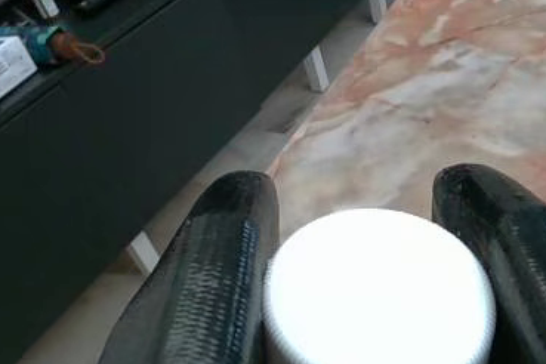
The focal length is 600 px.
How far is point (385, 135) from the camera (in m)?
0.323
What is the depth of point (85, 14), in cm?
102.6
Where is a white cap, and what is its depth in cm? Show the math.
Position in the image: (381, 301)
Endpoints: (267, 334), (491, 334)
Apparent size = 491 − 267 = 224 px
True size ≈ 2.5 cm
Depth = focal length × true size ÷ apparent size = 600 × 2.5 ÷ 224 = 6.7 cm
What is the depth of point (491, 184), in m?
0.087
